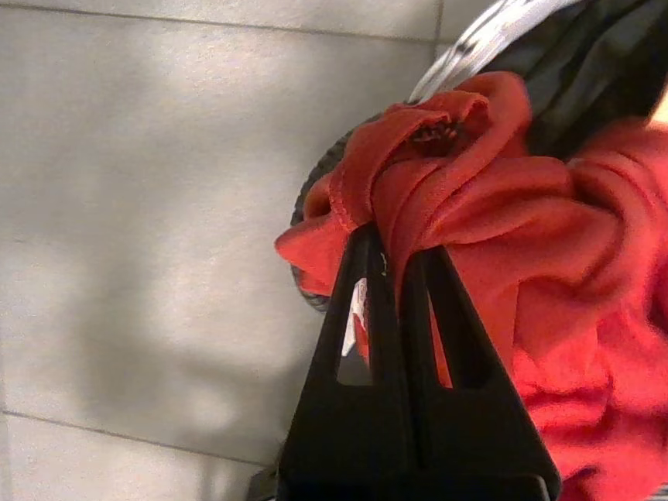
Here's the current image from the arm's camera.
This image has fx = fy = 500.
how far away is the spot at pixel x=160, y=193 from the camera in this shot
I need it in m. Around 0.690 m.
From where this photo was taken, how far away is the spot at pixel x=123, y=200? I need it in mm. Approximately 702 mm.
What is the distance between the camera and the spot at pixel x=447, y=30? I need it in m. About 0.575 m.
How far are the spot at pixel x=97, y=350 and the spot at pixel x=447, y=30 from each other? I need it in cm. Around 66.1 cm.
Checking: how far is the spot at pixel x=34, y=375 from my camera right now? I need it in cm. About 79.4 cm from the camera.
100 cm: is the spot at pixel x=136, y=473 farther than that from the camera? no
